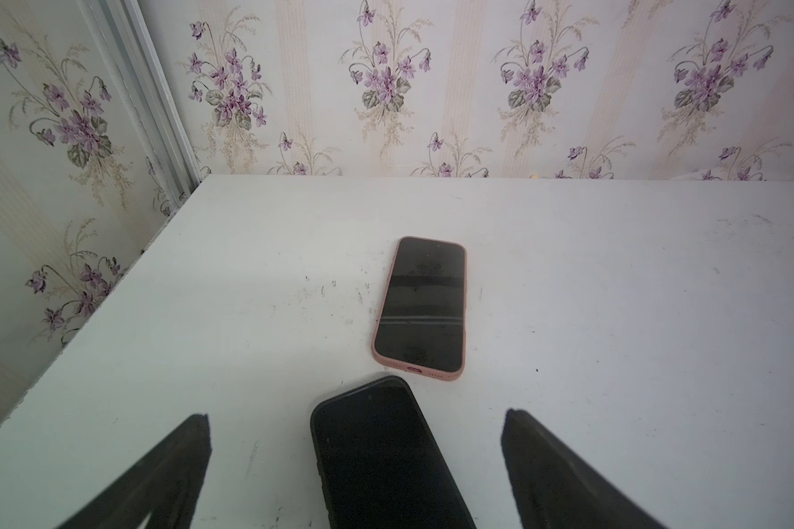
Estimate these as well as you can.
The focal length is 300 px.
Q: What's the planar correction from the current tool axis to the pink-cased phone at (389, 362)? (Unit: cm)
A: The gripper should go 2.4 cm to the right and 9.0 cm down.
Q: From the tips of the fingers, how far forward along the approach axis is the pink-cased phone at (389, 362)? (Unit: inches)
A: 4.6 in.
